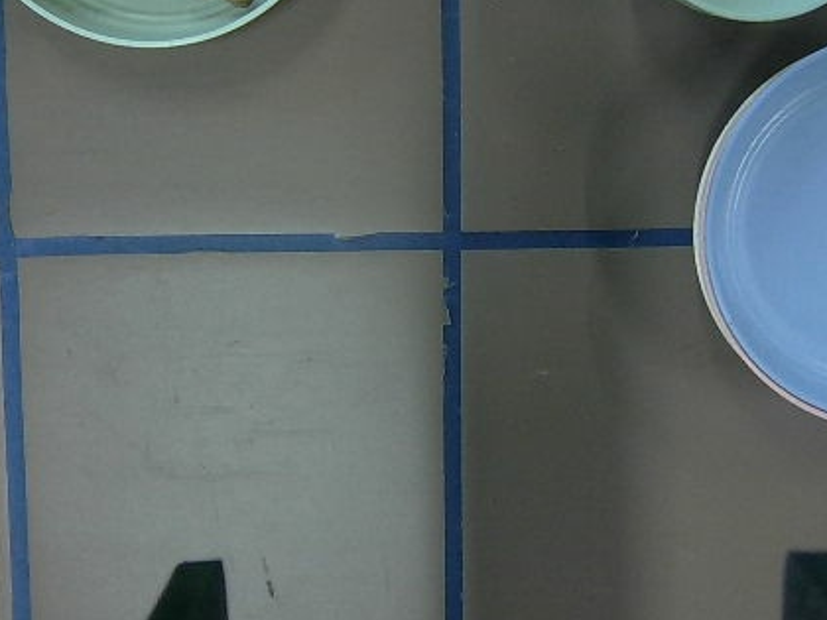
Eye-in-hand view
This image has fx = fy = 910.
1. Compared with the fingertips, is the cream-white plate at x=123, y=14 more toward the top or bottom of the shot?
The cream-white plate at x=123, y=14 is nearer the top of the shot than the fingertips.
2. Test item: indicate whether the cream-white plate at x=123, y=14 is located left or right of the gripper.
That's left.
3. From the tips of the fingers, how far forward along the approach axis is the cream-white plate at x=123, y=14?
Something like 0.335 m.
